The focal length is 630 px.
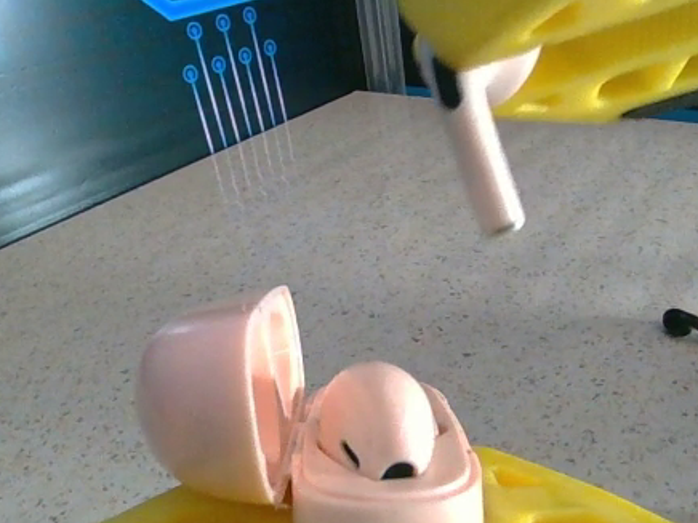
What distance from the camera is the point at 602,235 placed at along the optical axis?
1.341 feet

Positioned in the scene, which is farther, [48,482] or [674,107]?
[48,482]

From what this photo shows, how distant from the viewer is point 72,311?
1.409 ft

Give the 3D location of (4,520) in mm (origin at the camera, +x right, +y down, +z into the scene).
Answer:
(-151, 114, 279)

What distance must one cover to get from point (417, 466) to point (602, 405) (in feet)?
0.82

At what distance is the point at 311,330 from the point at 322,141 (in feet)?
1.10

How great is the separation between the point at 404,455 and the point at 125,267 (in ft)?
1.47

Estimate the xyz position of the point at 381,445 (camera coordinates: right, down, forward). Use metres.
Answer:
(0.003, 0.018, 0.062)

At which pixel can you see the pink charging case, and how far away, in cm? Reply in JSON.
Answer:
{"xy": [381, 520], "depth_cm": 5.6}

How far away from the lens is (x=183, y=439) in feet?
0.20

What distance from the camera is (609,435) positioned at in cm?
26.4

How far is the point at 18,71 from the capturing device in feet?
1.71

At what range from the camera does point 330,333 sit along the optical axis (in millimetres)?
362

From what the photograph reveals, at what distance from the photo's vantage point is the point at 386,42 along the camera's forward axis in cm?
79.7

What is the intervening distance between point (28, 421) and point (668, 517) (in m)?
0.31

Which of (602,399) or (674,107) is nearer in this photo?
(674,107)

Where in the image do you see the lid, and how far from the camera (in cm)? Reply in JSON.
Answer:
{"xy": [213, 392], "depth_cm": 6.0}

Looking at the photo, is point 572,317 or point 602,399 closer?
point 602,399

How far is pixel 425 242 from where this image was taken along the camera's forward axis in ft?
1.44
